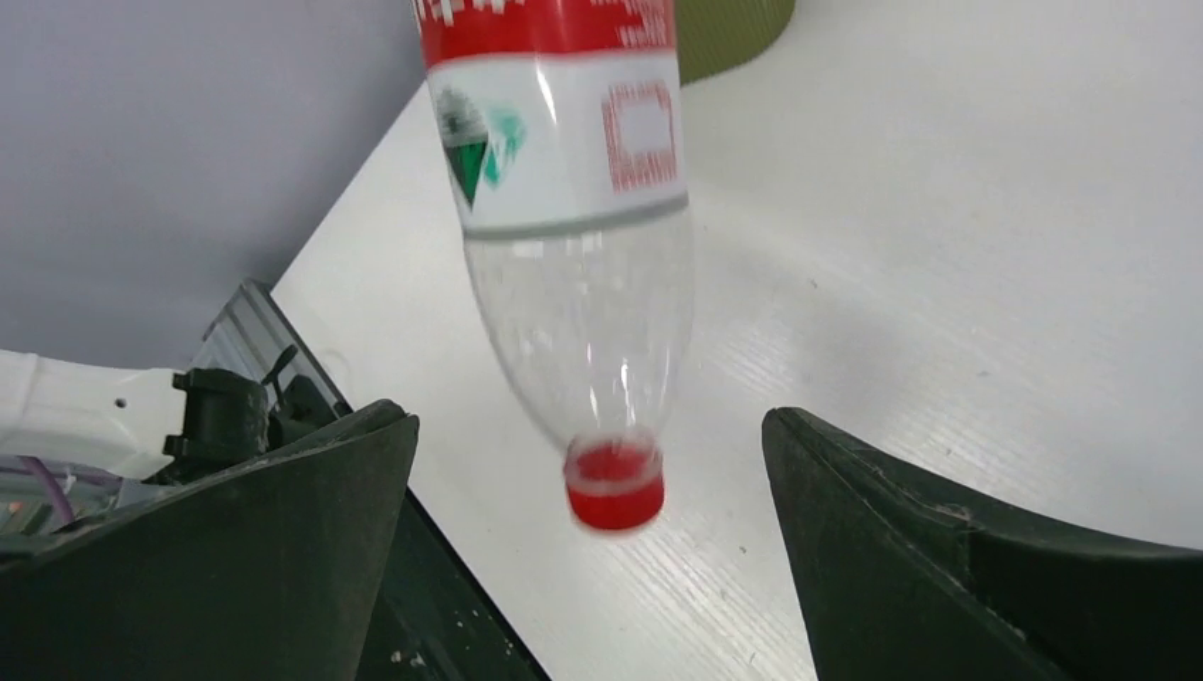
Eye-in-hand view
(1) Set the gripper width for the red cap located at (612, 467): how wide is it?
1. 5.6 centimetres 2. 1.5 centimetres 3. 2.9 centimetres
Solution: 3
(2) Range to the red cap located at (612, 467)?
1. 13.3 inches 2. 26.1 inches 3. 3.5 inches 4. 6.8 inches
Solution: 4
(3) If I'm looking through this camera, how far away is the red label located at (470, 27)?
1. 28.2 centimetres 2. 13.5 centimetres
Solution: 2
